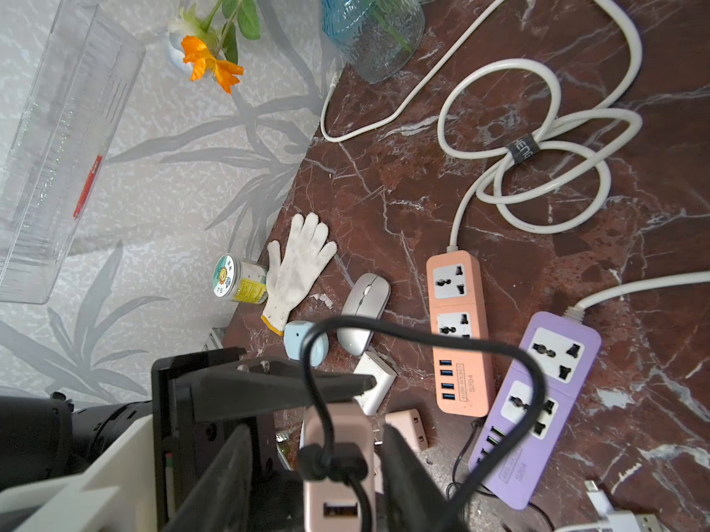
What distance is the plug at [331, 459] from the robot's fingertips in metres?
0.017 m
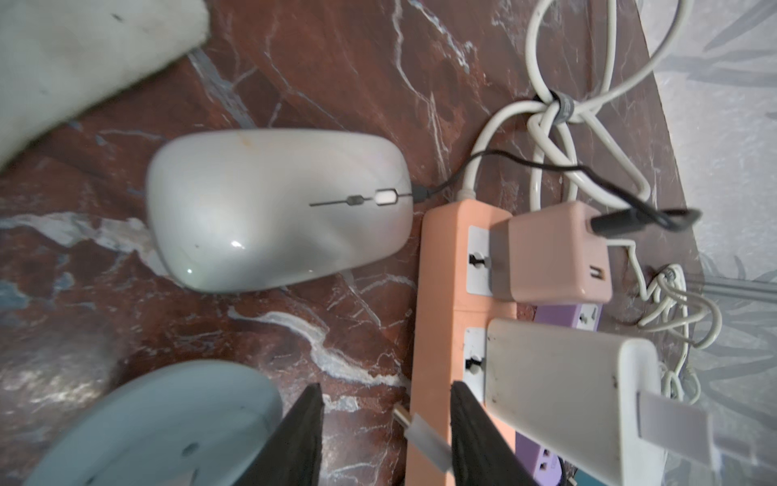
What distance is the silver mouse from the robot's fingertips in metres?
0.073 m
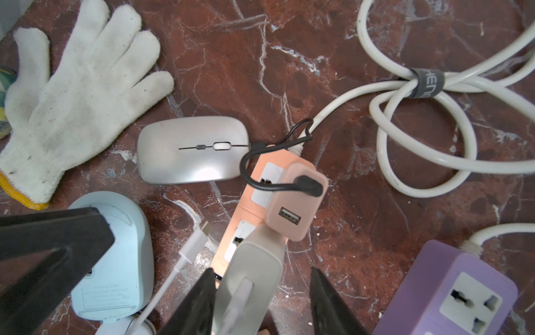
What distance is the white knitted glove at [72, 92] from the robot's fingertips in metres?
0.254 m
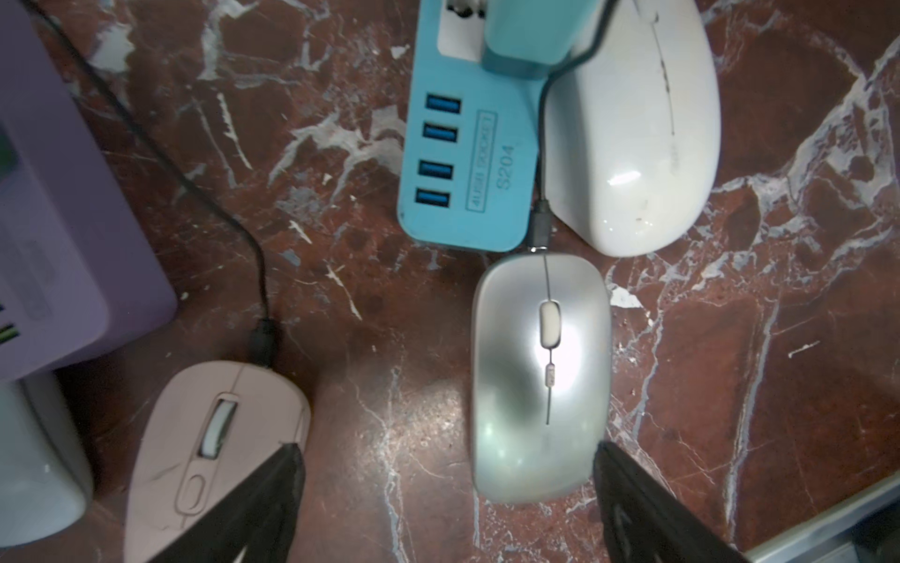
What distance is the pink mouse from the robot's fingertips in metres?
0.089 m
